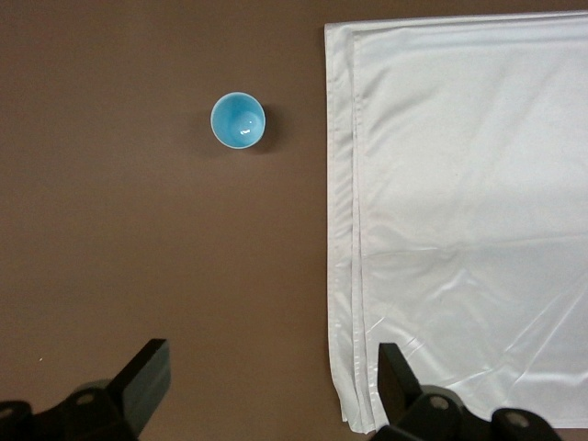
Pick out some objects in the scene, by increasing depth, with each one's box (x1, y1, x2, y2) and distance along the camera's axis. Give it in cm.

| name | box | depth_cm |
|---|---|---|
| light blue cup | [210, 92, 266, 149] | 56.7 |
| white satin cloth | [325, 12, 588, 433] | 57.4 |

